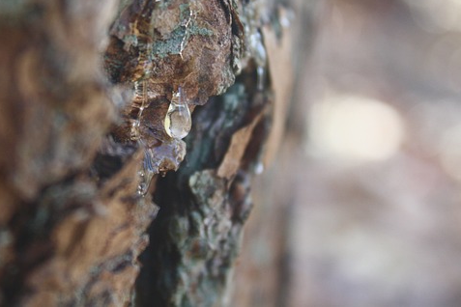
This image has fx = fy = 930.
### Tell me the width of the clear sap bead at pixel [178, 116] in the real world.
0.6 cm

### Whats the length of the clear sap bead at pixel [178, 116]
1.3 cm

